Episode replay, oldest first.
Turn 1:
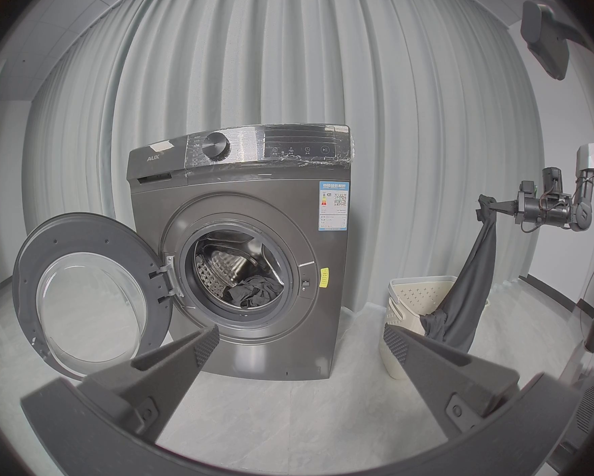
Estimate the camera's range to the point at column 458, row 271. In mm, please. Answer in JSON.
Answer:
{"answer_mm": 876}
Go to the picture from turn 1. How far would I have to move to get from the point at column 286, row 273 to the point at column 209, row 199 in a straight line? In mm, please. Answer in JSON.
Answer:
{"answer_mm": 261}
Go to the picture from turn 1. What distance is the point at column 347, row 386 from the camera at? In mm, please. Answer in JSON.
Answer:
{"answer_mm": 545}
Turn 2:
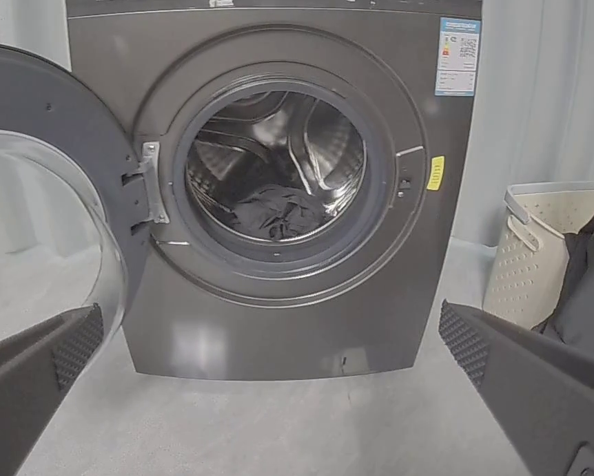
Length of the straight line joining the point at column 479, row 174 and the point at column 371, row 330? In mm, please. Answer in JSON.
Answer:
{"answer_mm": 673}
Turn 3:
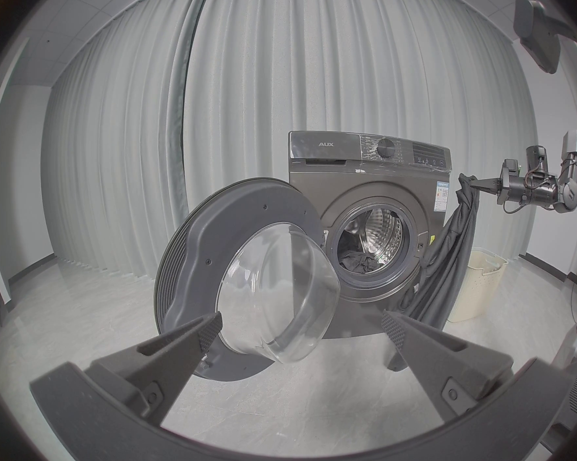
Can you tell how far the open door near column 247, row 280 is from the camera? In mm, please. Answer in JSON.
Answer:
{"answer_mm": 258}
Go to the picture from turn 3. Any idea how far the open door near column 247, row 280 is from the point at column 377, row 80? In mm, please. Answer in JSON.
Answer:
{"answer_mm": 1256}
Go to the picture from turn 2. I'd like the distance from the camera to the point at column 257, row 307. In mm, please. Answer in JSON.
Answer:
{"answer_mm": 656}
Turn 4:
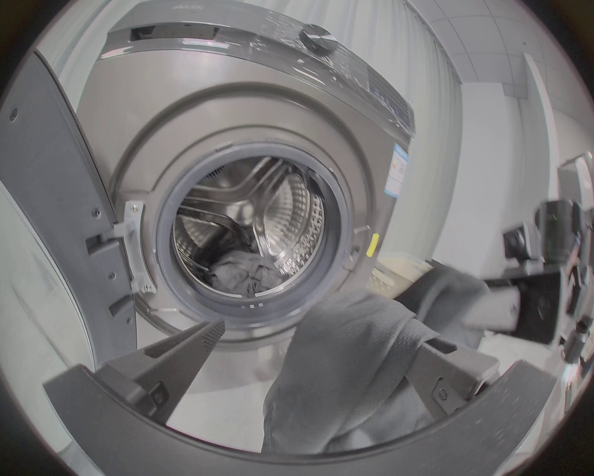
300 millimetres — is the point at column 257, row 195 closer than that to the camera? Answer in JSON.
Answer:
{"answer": false}
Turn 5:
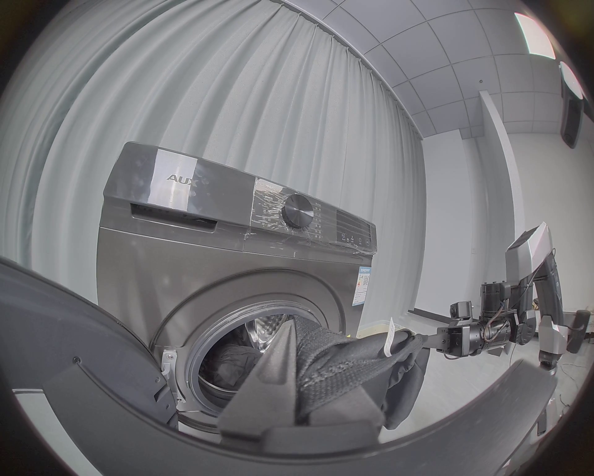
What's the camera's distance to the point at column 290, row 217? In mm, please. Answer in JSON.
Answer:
{"answer_mm": 265}
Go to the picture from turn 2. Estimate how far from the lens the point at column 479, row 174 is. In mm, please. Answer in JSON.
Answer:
{"answer_mm": 1082}
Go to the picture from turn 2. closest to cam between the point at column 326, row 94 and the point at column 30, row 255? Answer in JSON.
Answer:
{"answer": "point at column 30, row 255"}
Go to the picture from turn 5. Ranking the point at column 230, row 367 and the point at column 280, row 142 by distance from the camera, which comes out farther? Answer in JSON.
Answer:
{"answer": "point at column 280, row 142"}
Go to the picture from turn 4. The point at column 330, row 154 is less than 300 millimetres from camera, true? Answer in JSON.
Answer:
{"answer": true}
